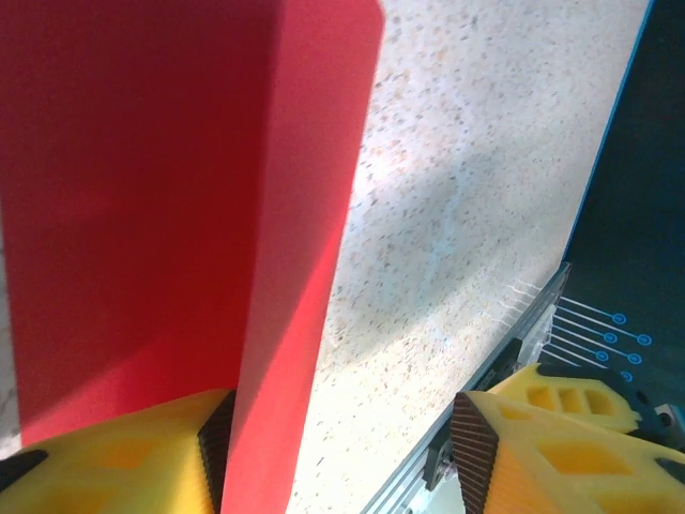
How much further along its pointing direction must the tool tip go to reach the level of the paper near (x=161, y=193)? 0.6 in
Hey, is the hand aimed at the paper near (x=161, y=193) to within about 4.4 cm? no
